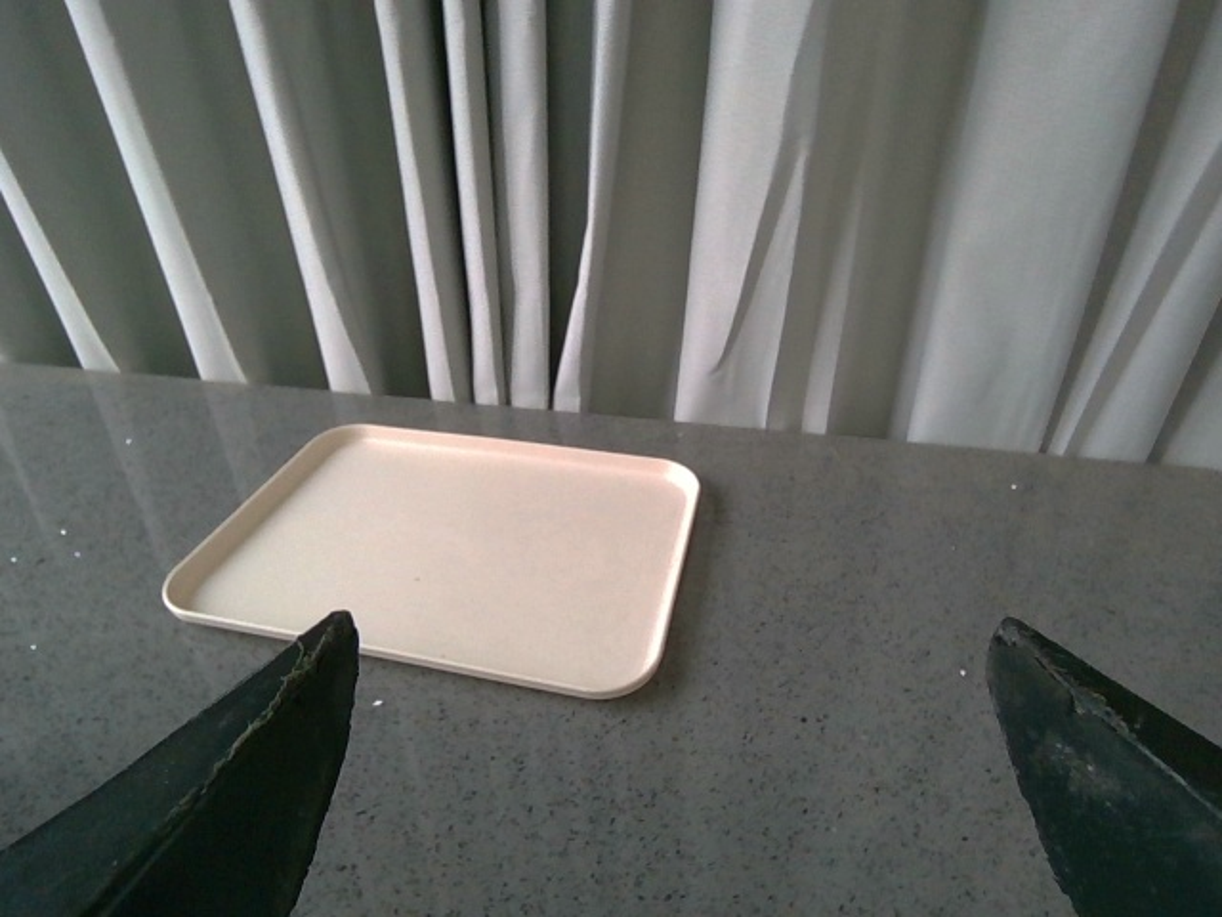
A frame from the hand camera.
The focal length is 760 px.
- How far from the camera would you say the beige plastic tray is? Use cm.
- about 48.7 cm
